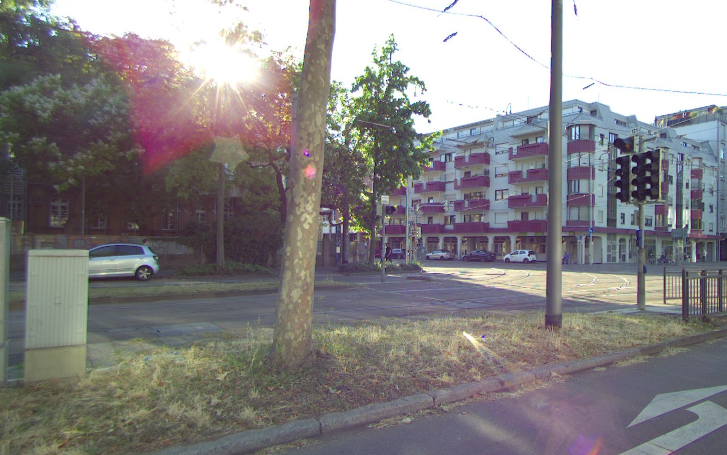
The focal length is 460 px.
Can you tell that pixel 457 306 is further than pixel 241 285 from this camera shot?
No

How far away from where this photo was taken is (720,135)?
69.5 metres

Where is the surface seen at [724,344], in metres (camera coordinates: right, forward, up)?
(5.45, 6.51, -1.70)

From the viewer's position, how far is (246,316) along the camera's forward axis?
385 inches

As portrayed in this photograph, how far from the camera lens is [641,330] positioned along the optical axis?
676 centimetres

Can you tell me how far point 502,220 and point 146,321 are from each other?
50.8 meters

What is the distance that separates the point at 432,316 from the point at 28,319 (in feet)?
20.5

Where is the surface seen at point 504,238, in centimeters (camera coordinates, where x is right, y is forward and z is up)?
(1871, 5934, -135)

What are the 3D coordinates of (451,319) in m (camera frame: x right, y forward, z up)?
(1.57, 7.98, -1.56)

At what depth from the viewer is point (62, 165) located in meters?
21.5

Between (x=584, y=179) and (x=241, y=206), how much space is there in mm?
35176

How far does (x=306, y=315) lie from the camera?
32.3 ft

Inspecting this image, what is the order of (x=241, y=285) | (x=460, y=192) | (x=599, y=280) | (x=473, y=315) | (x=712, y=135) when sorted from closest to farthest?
1. (x=473, y=315)
2. (x=241, y=285)
3. (x=599, y=280)
4. (x=460, y=192)
5. (x=712, y=135)

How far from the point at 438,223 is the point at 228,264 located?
42.8 m

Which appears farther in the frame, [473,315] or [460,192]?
[460,192]

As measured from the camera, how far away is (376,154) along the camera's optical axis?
2789 centimetres

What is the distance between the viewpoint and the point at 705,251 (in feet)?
222

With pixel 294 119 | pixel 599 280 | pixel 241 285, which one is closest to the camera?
pixel 294 119

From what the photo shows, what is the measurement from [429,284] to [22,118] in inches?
834

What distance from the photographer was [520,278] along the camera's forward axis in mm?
20339

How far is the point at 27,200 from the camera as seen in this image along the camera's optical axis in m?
38.0

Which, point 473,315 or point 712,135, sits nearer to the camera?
point 473,315

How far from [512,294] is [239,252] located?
1843 centimetres
